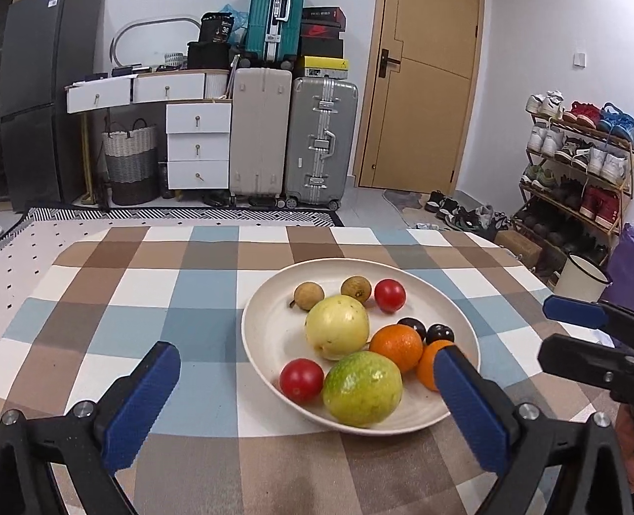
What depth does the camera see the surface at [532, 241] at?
The camera is 62.9 in from the surface at [532, 241].
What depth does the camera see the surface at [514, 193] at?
The camera is 77.8 in from the surface at [514, 193].
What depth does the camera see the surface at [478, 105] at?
The camera is 89.5 in from the surface at [478, 105].
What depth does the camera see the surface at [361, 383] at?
The camera is 7.5 in from the surface at [361, 383].
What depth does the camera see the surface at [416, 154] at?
The camera is 96.5 in from the surface at [416, 154].
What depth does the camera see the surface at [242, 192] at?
The camera is 70.5 in from the surface at [242, 192].
